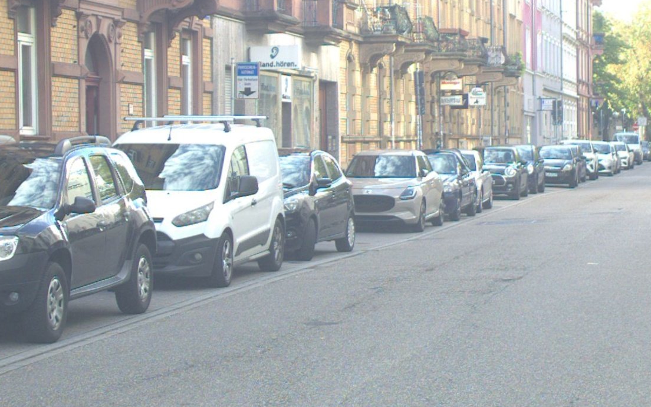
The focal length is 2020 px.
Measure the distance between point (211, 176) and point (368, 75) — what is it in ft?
105

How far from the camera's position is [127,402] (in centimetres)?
1269

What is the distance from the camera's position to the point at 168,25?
36.2 m

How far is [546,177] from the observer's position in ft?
196

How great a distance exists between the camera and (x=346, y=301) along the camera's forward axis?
20133 millimetres

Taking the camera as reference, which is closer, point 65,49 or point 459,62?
point 65,49

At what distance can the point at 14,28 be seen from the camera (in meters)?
28.7

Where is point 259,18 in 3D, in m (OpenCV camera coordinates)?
(-1.41, -3.90, 42.93)

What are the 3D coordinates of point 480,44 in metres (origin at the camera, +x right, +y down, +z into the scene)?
(5.41, -5.52, 70.71)

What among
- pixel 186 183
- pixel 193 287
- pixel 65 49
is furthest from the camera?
pixel 65 49

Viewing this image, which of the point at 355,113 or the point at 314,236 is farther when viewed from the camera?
the point at 355,113

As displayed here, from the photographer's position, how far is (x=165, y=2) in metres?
35.6

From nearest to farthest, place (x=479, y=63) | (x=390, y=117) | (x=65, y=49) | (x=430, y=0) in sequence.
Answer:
(x=65, y=49) → (x=390, y=117) → (x=430, y=0) → (x=479, y=63)

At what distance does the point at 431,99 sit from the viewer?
218 feet

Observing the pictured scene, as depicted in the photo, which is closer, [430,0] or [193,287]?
[193,287]

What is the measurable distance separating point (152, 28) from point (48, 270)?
19584mm

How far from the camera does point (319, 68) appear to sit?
48.5 meters

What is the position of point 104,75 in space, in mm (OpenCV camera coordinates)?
(-3572, -2047, 32558)

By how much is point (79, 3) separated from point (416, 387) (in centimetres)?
1901

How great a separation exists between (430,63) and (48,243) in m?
48.4

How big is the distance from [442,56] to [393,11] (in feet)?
16.9

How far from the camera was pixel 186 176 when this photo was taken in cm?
2425

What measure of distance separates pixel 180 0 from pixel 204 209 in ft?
46.5
